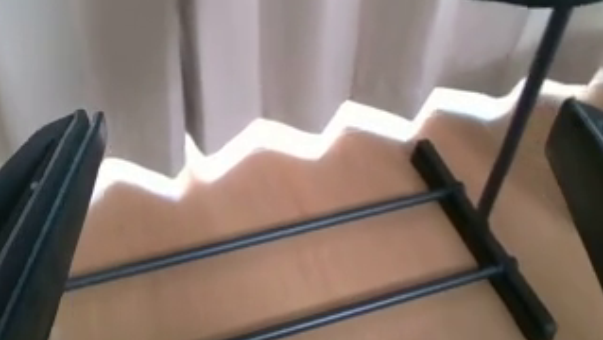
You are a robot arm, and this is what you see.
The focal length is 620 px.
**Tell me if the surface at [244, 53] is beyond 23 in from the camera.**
yep

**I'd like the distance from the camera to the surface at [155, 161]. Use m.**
1.039 m

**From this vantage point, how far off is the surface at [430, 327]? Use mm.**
915 mm

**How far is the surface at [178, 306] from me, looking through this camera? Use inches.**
36.2 in

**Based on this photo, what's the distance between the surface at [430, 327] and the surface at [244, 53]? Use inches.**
19.9 in

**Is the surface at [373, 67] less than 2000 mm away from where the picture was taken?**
yep

